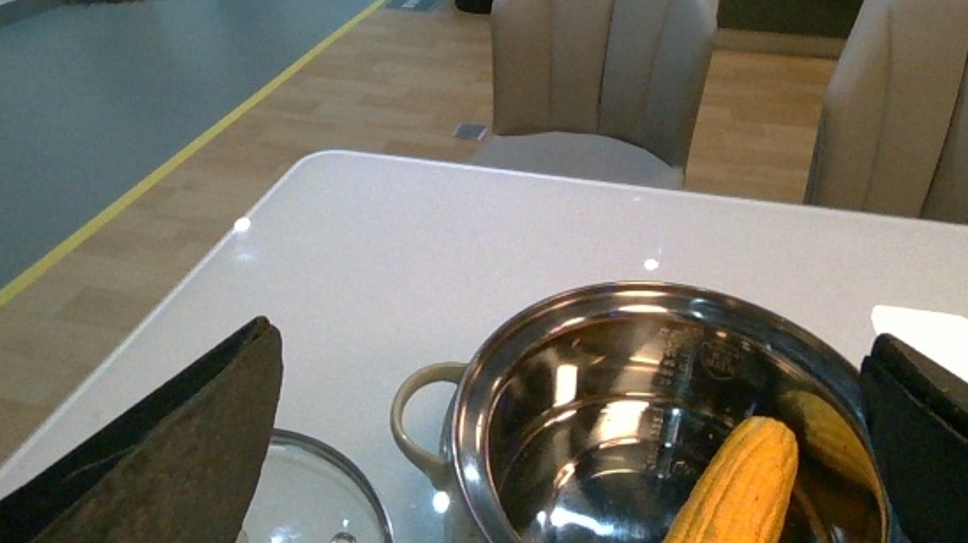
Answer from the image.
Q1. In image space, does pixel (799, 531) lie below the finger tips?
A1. Yes.

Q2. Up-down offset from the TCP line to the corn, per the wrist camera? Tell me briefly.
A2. 9.0in down in the tool frame.

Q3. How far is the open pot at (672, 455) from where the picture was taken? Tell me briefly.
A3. Maybe 17.9in.

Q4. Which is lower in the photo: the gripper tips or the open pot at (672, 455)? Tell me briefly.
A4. The open pot at (672, 455) is lower in the photo.

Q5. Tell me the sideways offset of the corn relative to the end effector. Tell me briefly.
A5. Around 3.8in to the right.

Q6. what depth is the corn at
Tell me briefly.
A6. The depth is 13.1in.

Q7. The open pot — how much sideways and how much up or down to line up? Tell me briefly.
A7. That's 3.9in to the right and 11.8in down.

